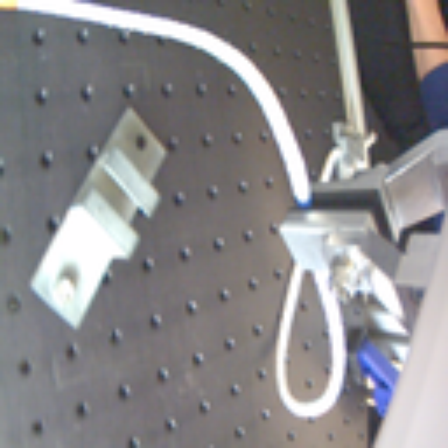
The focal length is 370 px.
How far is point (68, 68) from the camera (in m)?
0.18
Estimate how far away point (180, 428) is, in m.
0.22
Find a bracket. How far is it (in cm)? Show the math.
Position in the image: (96, 218)
Opposite edges: (75, 203), (137, 237)
Size in pixels = √((137 − 75)² + (237 − 203)²) = 71 px
Real size ≈ 3.2 cm
Depth = focal length × real size / size in pixels = 370 × 3.2 / 71 = 16.7 cm
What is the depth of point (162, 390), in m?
0.21
